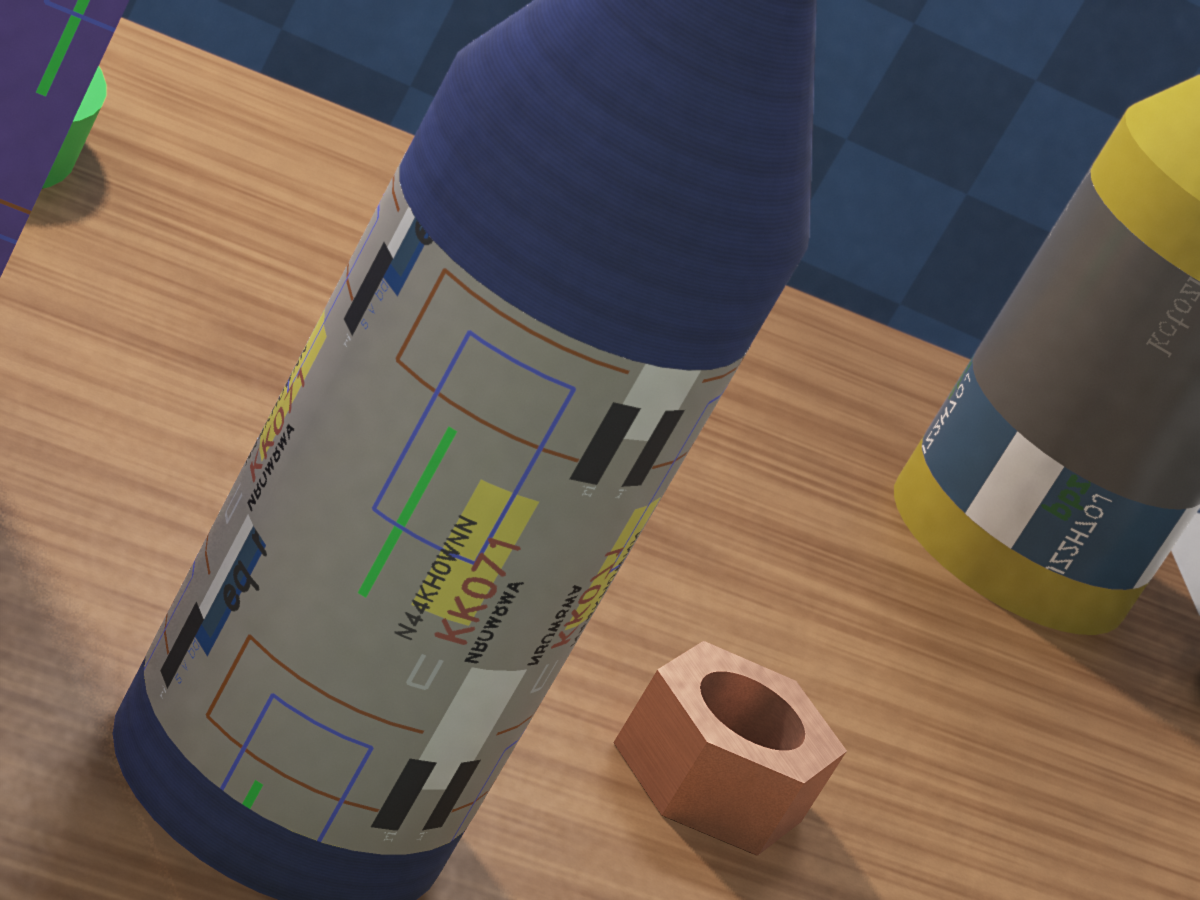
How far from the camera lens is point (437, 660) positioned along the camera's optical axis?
1.953ft

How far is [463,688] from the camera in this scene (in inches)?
23.65

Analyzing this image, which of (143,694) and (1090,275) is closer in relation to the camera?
(143,694)

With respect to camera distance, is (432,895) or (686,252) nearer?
(686,252)

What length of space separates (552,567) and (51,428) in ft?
0.543

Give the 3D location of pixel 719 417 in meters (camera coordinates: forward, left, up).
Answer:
(0.872, -0.030, 0.008)

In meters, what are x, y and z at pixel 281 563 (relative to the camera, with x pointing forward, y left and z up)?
(0.597, 0.055, -0.020)

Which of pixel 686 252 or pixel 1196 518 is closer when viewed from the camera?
pixel 686 252

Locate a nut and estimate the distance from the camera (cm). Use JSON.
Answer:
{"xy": [729, 747], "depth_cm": 69.7}

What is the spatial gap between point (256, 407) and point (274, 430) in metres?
0.161

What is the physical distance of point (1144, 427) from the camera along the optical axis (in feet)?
2.732

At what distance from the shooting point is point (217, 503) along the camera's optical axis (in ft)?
2.369

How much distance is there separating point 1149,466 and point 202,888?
314 millimetres

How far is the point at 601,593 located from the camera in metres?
0.611

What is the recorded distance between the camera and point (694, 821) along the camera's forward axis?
704mm

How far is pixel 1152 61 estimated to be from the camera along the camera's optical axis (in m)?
1.217

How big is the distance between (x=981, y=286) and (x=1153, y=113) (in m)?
0.432

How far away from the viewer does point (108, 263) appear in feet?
2.579
